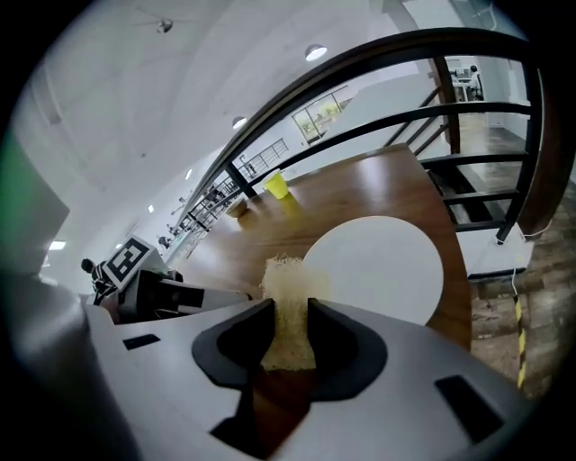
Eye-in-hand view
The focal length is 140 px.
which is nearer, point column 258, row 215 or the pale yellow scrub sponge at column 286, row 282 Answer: pale yellow scrub sponge at column 286, row 282
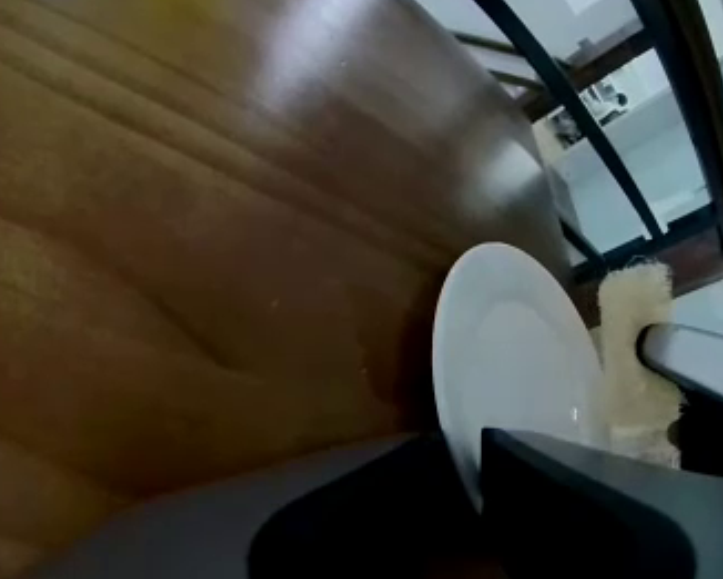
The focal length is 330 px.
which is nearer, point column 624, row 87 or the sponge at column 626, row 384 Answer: sponge at column 626, row 384
